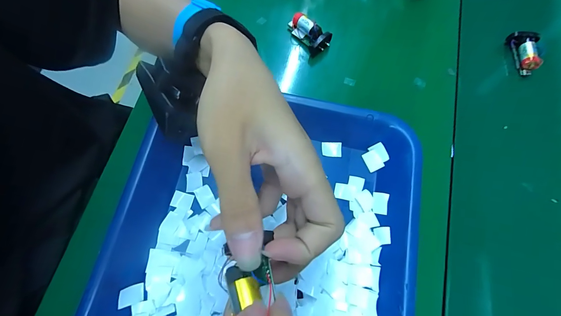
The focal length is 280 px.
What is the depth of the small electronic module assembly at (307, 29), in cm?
32.2
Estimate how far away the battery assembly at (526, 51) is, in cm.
32.8
